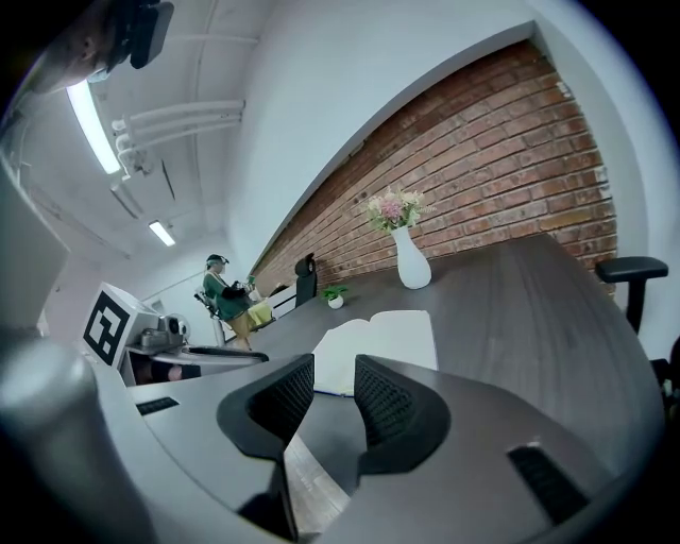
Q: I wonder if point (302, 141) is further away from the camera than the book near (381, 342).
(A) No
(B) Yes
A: B
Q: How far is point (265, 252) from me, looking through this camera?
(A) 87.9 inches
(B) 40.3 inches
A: A
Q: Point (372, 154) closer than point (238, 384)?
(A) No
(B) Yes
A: A
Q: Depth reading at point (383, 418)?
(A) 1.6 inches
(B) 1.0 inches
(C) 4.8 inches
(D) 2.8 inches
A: D
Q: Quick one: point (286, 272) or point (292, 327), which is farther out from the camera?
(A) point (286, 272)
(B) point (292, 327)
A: A
